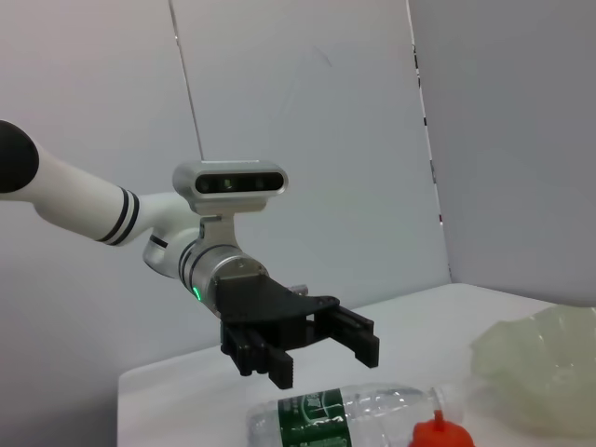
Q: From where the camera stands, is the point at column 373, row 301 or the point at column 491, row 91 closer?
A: The point at column 491, row 91
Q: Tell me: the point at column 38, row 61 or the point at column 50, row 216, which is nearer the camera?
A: The point at column 50, row 216
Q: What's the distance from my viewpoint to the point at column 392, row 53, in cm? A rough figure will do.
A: 99 cm
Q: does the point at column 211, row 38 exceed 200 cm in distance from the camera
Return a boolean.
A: False
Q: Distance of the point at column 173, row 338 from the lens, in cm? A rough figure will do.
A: 89 cm
